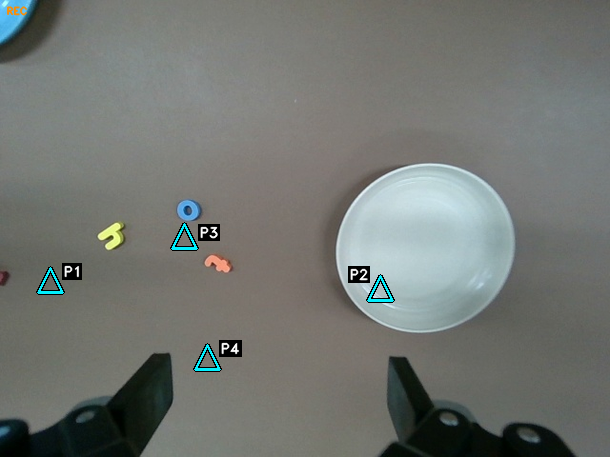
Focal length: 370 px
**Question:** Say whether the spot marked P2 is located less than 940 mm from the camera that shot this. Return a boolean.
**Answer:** True

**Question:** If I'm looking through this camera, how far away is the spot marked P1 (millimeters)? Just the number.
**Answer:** 471

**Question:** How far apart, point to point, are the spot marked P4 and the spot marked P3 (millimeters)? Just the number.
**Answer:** 166

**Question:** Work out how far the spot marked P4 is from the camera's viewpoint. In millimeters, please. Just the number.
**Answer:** 486

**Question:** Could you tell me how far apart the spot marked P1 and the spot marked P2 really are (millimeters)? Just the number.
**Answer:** 422

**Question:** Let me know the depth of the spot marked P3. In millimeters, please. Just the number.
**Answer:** 450

